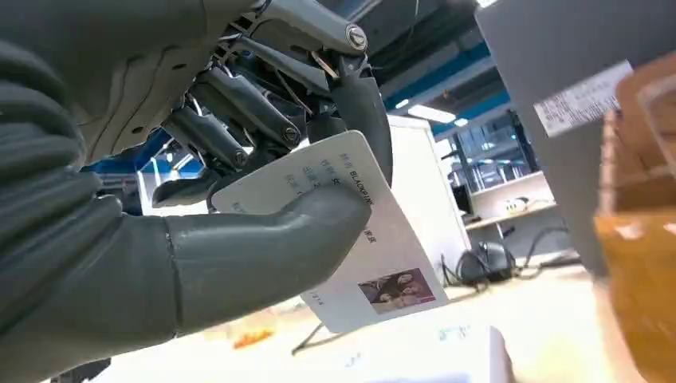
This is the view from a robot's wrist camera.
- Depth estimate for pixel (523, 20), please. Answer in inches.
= 10.1
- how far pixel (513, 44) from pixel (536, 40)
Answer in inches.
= 0.6
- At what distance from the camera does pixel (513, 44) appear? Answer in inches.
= 10.4
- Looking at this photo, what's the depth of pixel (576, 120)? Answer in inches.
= 9.8
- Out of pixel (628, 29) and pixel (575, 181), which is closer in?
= pixel (628, 29)
